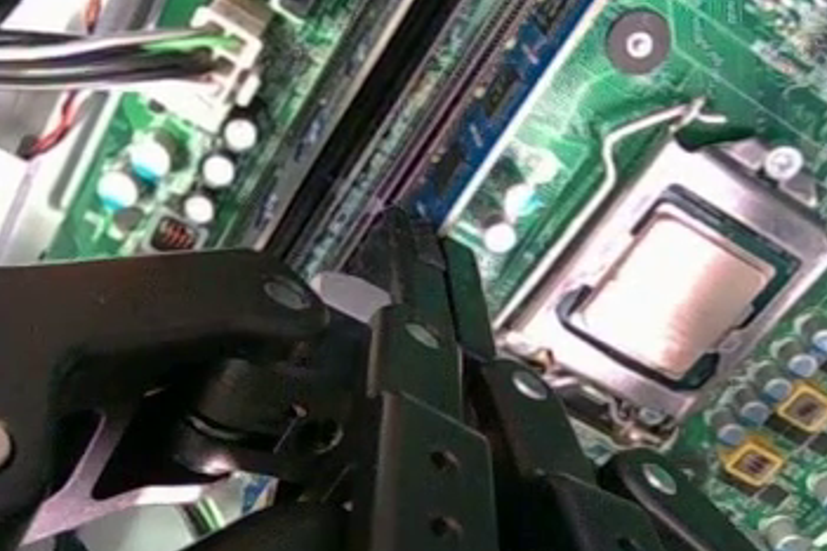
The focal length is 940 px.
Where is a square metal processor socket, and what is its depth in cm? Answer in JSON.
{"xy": [682, 257], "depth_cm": 19.1}
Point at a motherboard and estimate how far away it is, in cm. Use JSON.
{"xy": [750, 104], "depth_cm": 18.0}
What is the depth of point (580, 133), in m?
0.184
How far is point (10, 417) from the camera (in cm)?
8.0
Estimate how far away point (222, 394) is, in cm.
11.2
